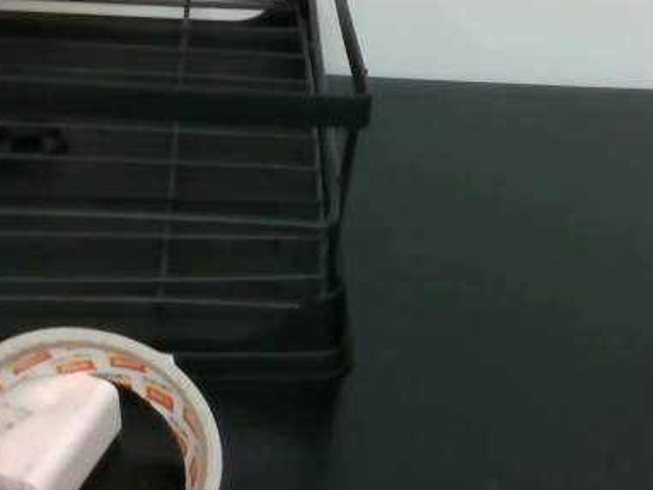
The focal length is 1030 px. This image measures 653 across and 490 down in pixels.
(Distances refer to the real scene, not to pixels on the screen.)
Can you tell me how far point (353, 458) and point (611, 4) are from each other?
413 millimetres

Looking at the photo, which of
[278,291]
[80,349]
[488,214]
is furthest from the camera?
[488,214]

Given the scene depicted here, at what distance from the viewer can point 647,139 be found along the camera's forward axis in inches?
25.52

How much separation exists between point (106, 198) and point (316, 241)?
4.23 inches

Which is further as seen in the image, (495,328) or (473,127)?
(473,127)

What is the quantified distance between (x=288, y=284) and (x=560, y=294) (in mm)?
138

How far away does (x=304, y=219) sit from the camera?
1.745ft

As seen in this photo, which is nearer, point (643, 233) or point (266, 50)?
point (643, 233)

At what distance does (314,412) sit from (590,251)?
0.643ft

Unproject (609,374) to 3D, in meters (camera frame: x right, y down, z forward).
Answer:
(0.131, 0.060, 0.470)

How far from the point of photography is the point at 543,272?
52.7 cm

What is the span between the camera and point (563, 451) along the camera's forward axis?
0.43 m

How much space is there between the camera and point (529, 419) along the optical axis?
0.44m

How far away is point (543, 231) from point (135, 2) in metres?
0.30

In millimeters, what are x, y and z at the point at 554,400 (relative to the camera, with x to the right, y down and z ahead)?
(102, 69, 453)

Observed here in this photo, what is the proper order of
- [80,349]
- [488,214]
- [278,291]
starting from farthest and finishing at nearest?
[488,214] > [278,291] > [80,349]

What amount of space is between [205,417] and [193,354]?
61 millimetres

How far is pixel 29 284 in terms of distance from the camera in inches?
18.45

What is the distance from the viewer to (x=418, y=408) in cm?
44.0

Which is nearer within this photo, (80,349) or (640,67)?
(80,349)

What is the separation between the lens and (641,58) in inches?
28.33

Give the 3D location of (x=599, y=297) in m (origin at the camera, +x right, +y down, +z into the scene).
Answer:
(0.138, 0.027, 0.516)

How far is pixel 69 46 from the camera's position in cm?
63.4
